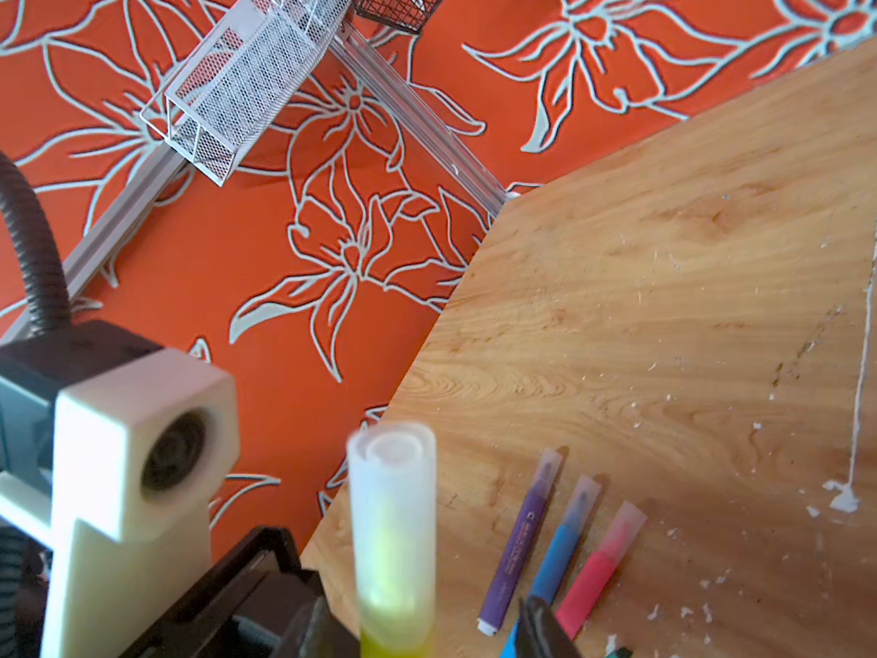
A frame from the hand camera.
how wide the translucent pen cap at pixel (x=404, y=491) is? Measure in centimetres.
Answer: The translucent pen cap at pixel (x=404, y=491) is approximately 1.5 cm in width.
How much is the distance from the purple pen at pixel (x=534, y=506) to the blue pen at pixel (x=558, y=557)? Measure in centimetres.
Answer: Measured point to point, the purple pen at pixel (x=534, y=506) and the blue pen at pixel (x=558, y=557) are 4.9 cm apart.
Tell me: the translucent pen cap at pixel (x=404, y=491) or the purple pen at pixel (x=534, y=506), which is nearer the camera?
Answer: Of the translucent pen cap at pixel (x=404, y=491) and the purple pen at pixel (x=534, y=506), the camera is closer to the translucent pen cap.
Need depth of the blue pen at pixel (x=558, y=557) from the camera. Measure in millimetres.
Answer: From the viewpoint of this photo, the blue pen at pixel (x=558, y=557) is 323 mm away.
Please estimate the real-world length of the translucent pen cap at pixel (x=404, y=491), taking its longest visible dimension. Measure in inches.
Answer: The longest side of the translucent pen cap at pixel (x=404, y=491) is approximately 1.6 in.
